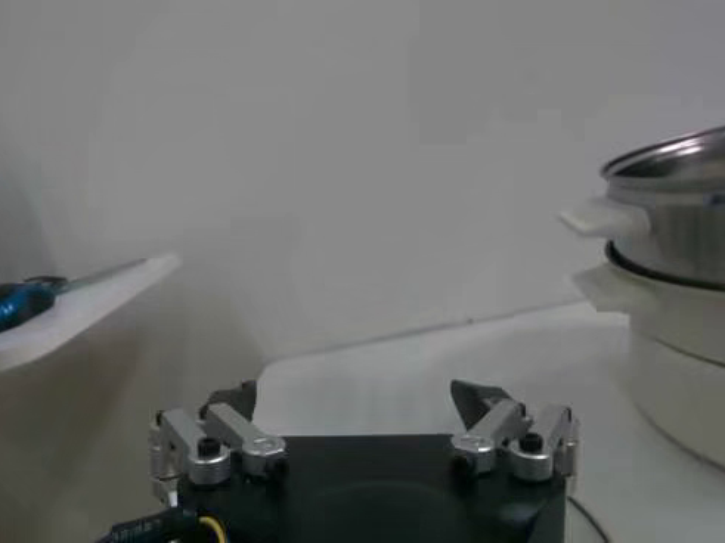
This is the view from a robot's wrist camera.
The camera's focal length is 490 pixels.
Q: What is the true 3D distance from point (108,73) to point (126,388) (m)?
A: 0.501 metres
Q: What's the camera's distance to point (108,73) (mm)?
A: 663 millimetres
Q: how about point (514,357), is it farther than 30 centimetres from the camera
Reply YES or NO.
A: YES
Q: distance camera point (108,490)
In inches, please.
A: 33.6 inches
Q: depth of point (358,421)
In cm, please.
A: 53.7 centimetres
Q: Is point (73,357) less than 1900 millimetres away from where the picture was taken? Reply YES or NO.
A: YES
